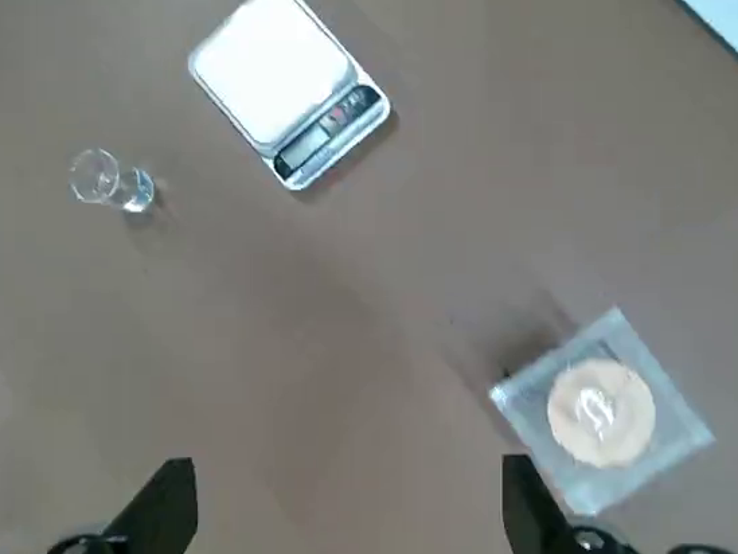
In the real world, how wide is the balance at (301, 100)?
Best guess: 0.202 metres.
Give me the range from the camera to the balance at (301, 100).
That's 0.565 metres.
